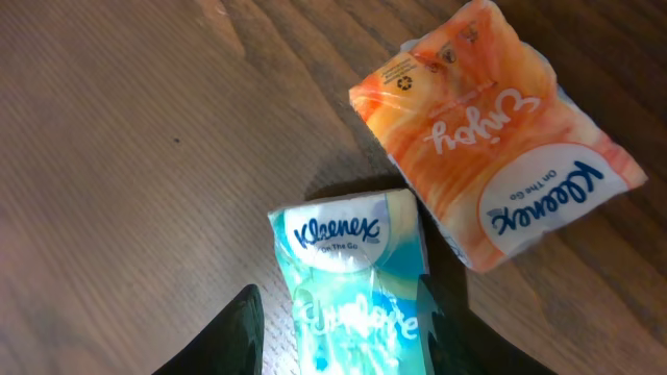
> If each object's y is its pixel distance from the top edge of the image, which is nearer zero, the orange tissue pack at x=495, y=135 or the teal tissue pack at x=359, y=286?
The orange tissue pack.
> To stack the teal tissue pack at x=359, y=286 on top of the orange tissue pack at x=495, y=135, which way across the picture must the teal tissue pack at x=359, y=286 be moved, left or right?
Right.
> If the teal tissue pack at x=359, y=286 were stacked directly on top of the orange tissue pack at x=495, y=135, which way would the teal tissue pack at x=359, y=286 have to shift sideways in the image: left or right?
Right.
